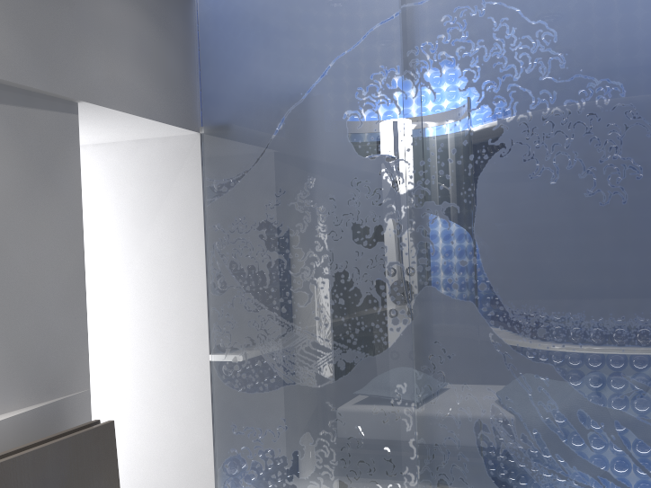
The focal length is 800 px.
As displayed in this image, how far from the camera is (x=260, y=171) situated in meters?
3.81

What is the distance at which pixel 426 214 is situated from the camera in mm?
3513

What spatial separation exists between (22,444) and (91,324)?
5.28ft

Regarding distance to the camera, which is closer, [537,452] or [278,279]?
[537,452]

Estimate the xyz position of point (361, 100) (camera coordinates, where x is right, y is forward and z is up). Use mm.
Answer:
(165, 3635, 652)

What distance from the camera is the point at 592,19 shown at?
129 inches

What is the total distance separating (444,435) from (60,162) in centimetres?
197

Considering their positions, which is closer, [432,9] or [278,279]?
[432,9]

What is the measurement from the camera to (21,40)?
2698 mm

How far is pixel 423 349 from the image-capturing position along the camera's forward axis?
3.52 meters

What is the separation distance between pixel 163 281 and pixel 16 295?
4.47 ft

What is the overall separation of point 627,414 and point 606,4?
5.43 ft

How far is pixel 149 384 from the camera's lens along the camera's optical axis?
4.06 metres

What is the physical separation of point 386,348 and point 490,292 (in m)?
0.54

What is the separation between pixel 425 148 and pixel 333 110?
0.48m

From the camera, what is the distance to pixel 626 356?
10.6 feet

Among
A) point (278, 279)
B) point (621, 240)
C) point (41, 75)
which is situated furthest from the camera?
point (278, 279)

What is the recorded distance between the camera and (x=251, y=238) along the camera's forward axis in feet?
12.6

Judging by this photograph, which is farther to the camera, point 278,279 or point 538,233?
point 278,279

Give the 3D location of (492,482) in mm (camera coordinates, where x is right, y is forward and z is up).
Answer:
(716, 3424, -1024)

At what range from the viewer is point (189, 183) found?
3966mm

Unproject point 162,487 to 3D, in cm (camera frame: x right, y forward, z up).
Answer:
(-84, 404, -125)

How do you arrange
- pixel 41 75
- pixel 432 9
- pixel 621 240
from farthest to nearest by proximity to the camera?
1. pixel 432 9
2. pixel 621 240
3. pixel 41 75
